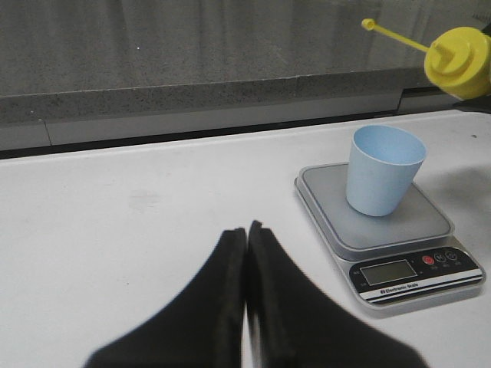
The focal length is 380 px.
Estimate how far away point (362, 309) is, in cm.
36.9
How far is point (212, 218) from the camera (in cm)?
45.8
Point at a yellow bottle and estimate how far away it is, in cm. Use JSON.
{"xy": [457, 59], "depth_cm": 35.4}
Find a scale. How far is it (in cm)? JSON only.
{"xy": [401, 258], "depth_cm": 39.9}
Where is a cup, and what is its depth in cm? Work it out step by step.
Pixel: (387, 155)
Edge pixels: (357, 210), (398, 128)
Apparent size = sqrt((398 - 357)^2 + (210 - 128)^2) = 92 px
Real size: about 10.1 cm
Depth = focal length * real size / apparent size = 380 * 10.1 / 92 = 41.7 cm
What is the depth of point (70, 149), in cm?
55.4
